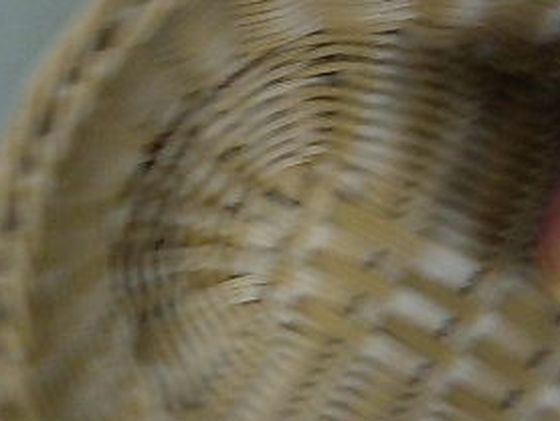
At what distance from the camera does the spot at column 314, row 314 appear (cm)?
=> about 30.8cm
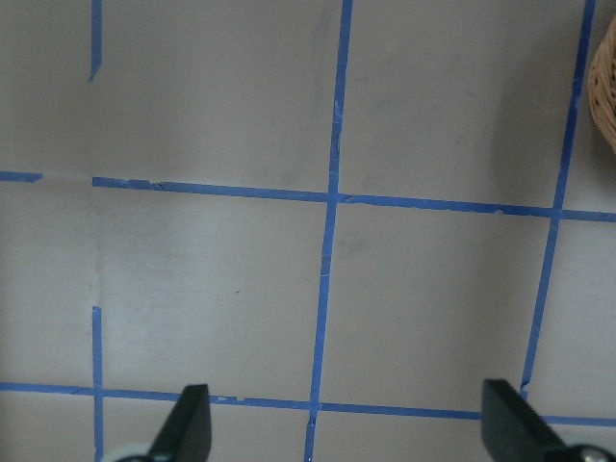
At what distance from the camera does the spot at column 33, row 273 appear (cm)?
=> about 48.2cm
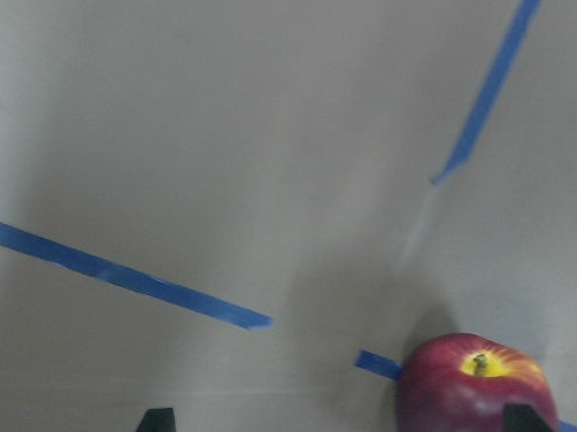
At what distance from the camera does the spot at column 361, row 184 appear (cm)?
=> about 29.0cm
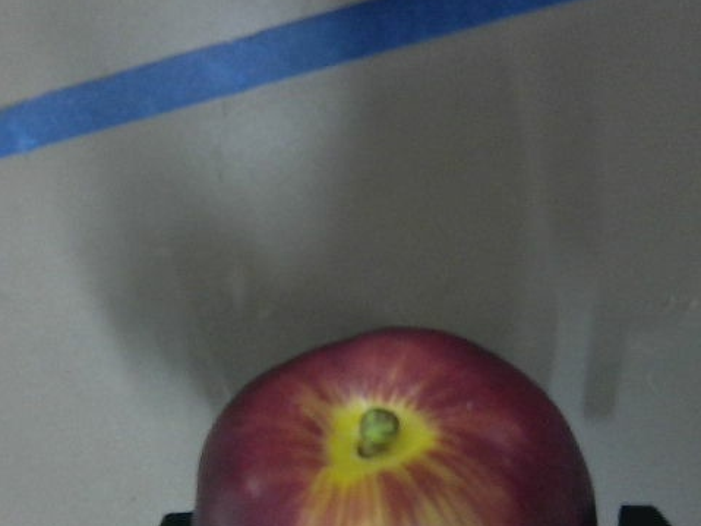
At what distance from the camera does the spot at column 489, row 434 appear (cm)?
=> about 12.5cm
